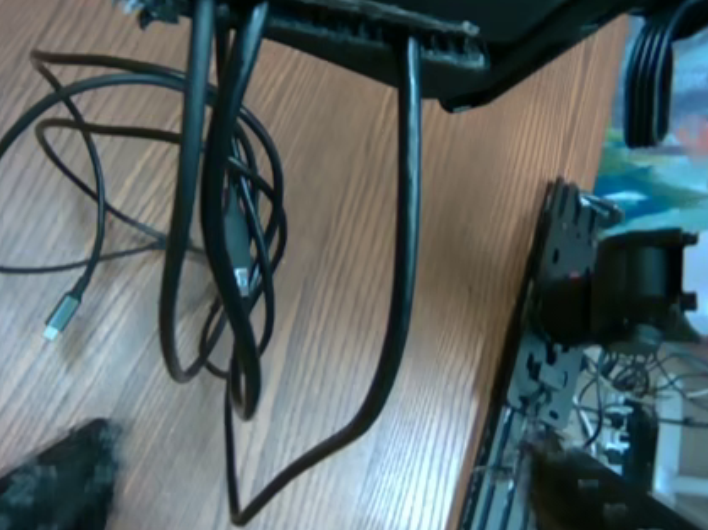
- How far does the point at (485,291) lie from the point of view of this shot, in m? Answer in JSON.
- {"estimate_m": 0.538}
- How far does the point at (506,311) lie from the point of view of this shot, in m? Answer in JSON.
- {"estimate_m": 0.542}
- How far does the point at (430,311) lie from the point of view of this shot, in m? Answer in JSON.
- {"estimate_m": 0.508}
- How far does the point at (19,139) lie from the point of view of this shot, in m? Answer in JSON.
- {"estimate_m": 0.399}
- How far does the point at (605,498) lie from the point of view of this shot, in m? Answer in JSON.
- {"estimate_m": 0.072}
